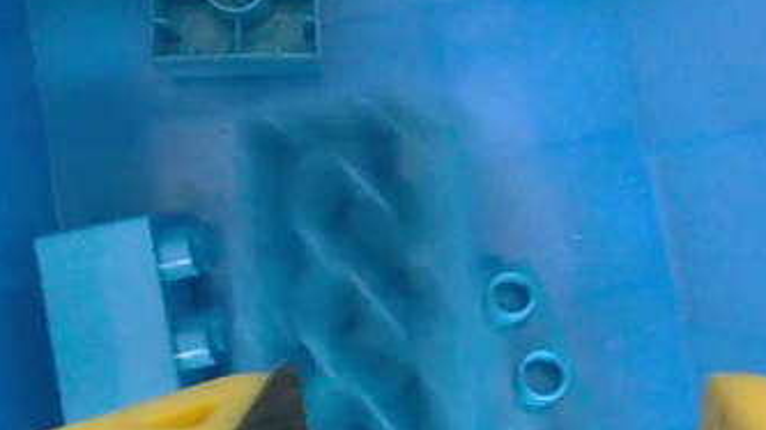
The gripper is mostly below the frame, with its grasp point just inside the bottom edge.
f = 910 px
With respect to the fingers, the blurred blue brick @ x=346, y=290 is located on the left.
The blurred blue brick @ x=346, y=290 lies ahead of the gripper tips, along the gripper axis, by 6.3 centimeters.
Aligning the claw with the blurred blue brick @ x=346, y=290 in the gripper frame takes 2.7 centimeters left and 3.3 centimeters down.
